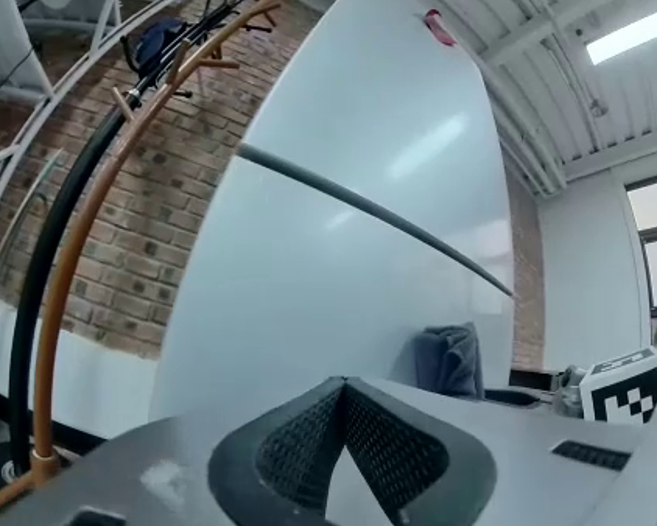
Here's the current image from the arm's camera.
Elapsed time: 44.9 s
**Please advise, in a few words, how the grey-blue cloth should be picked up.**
Pinch a fold and lift gently.

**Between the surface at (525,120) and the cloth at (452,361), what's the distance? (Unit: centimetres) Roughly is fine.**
About 244cm

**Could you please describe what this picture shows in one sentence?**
A wide-angle view over a grey surface shows a dark gripper in front of a tall white cabinet-like object, with a folded cloth, a black-and-white patterned cube, a wooden rack and a brick wall around it.

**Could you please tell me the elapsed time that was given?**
The elapsed time is 44.9 s.

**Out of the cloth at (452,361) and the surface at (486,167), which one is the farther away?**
The surface at (486,167)

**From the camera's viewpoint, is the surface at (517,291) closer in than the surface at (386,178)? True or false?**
False

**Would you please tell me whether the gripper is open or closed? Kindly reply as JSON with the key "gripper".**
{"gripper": "closed"}

